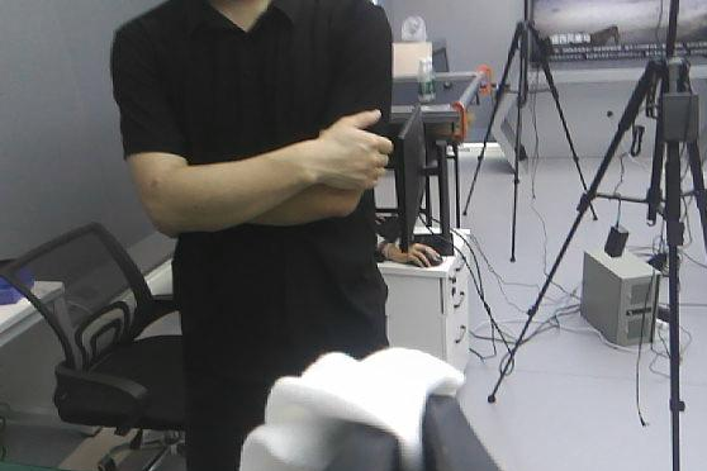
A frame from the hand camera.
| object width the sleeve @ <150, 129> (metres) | 0.083 |
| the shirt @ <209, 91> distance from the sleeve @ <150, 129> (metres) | 0.107 |
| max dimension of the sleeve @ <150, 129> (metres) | 0.200 |
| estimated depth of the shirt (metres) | 0.960 |
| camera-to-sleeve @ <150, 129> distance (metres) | 0.955 |
